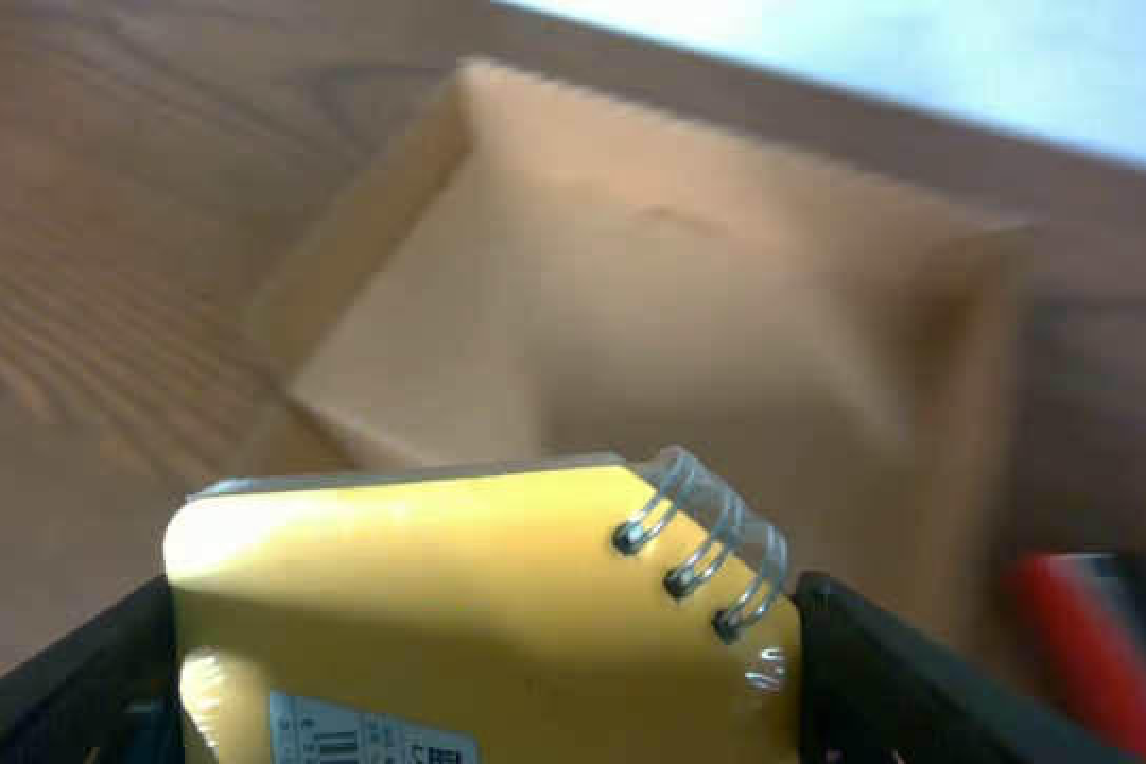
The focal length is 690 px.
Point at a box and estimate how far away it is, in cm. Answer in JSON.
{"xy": [597, 276], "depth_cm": 24.7}
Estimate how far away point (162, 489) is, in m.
0.337
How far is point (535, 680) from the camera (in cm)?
7.8
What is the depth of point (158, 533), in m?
0.328
